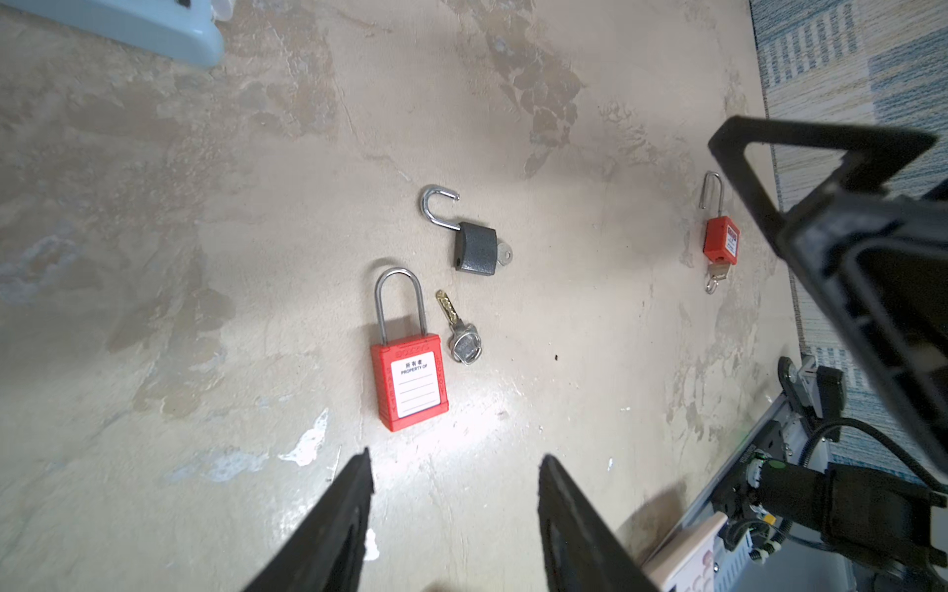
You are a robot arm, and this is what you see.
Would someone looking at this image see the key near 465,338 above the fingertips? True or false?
True.
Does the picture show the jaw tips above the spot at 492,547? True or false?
True.
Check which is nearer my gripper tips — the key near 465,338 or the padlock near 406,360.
padlock
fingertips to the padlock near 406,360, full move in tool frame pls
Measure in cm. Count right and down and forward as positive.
(-2.6, 3.4, 9.3)
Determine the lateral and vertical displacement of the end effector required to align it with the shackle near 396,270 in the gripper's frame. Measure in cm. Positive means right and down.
(-3.4, -0.3)
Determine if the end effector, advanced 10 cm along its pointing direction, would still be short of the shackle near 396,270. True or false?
True.
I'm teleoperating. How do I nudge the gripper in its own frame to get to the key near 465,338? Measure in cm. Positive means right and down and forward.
(1.0, 4.7, 13.2)
